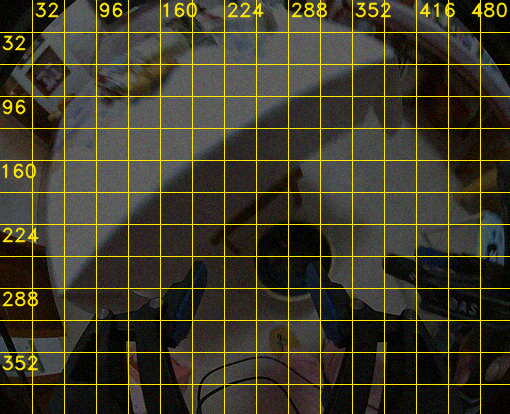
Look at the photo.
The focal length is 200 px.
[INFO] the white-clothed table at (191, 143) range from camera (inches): 7.1
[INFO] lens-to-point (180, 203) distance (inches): 7.8
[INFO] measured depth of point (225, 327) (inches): 28.4
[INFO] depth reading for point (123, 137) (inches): 8.2
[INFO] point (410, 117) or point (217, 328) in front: point (217, 328)
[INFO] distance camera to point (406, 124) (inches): 34.5
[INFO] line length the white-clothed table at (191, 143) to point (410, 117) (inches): 57.1
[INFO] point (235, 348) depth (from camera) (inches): 27.1
